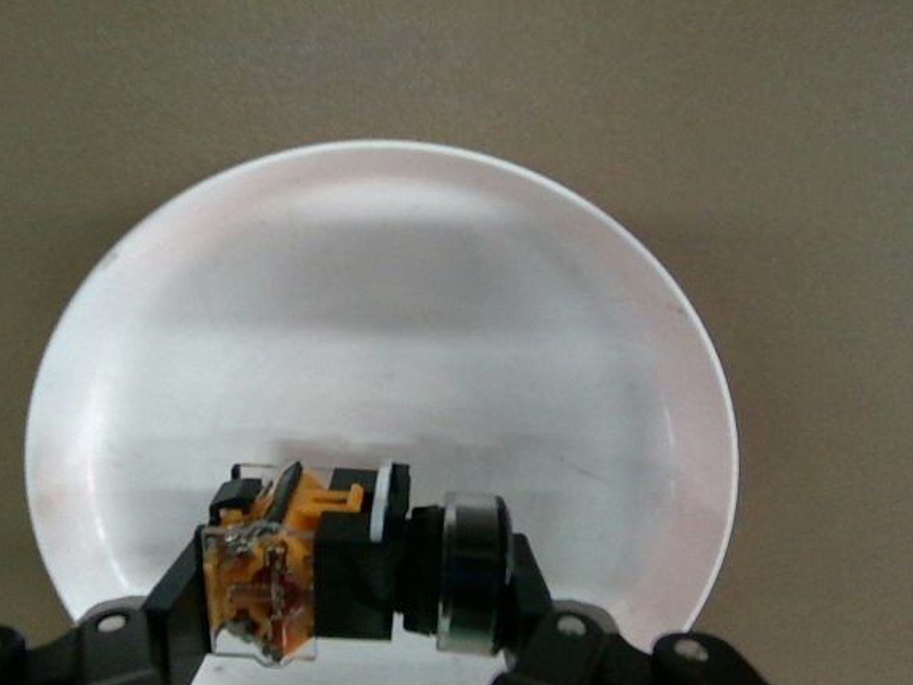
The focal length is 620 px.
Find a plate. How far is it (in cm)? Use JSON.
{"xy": [422, 305], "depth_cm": 16.7}
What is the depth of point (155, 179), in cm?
16.0
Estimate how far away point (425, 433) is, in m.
0.177
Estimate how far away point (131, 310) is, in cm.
16.1
